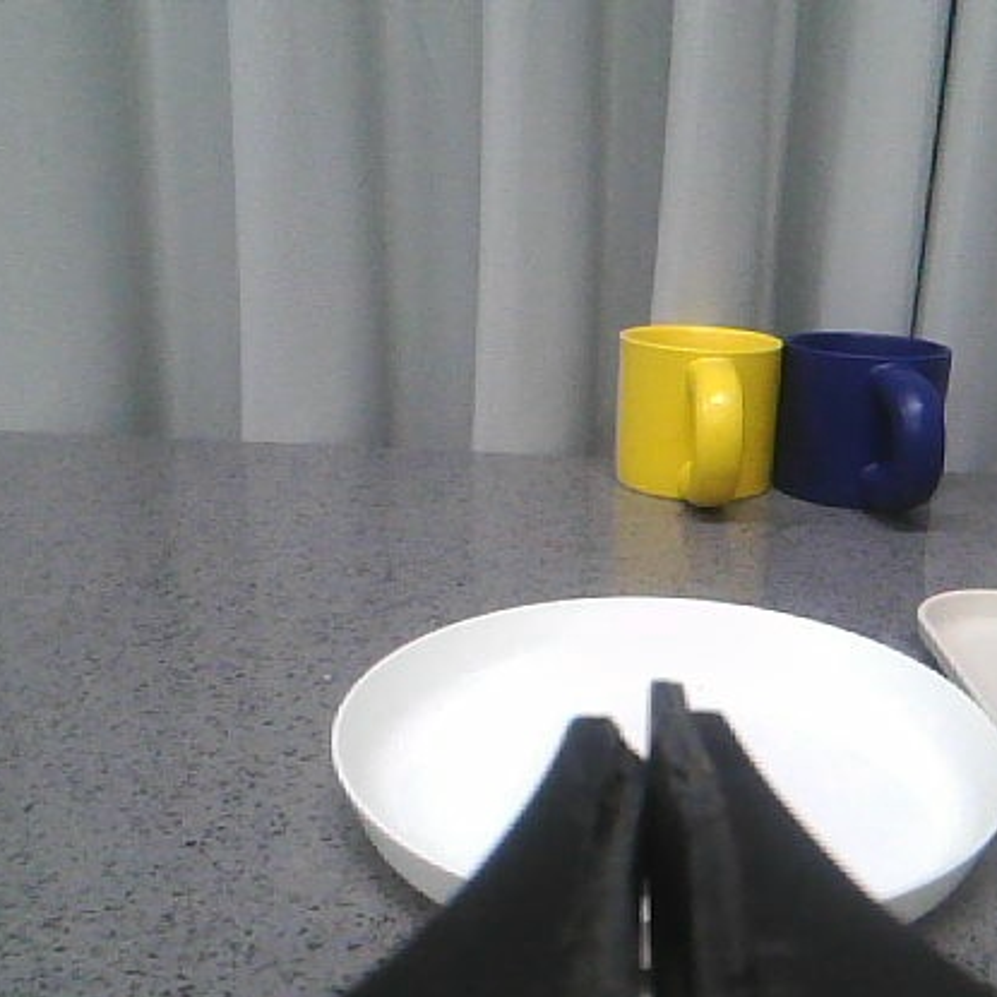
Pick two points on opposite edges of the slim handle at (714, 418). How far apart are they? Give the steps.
Real size ≈ 7.5 cm
Opposite edges: (707, 506), (719, 358)
Size in pixels = sqrt((719 - 707)^2 + (506 - 358)^2) = 148 px
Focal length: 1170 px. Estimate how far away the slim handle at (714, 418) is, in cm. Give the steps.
Depth = focal length * real size / size in pixels = 1170 * 7.5 / 148 = 59.3 cm
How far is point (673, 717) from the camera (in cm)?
11.7
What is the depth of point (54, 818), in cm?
30.7
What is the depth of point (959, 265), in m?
0.667
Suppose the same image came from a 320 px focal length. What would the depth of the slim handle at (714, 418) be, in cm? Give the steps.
Depth = focal length * real size / size in pixels = 320 * 7.5 / 148 = 16.2 cm
